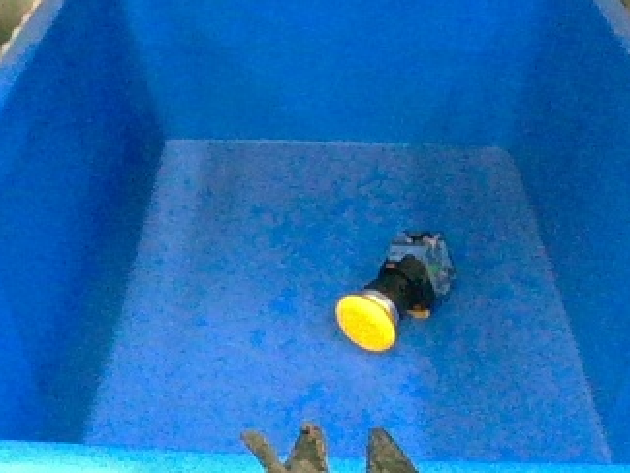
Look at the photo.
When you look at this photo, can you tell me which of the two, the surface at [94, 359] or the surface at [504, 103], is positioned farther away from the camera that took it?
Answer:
The surface at [504, 103]
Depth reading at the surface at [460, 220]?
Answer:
Approx. 57.0 cm
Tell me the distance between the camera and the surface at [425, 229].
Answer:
Approx. 55.8 cm
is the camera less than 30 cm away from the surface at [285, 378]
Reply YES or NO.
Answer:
NO
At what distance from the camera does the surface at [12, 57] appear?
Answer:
Approx. 39.5 cm
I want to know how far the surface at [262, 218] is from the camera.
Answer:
Approx. 57.7 cm
